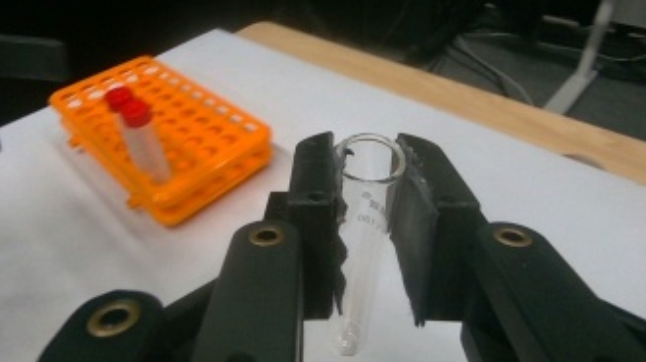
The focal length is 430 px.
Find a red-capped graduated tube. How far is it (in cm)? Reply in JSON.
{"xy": [141, 141], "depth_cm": 30.7}
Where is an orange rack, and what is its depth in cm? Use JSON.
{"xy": [214, 137], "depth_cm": 38.6}
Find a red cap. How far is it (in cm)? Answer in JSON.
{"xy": [138, 114], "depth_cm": 29.3}
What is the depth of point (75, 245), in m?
0.359
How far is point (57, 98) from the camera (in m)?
0.454
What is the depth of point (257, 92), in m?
0.531
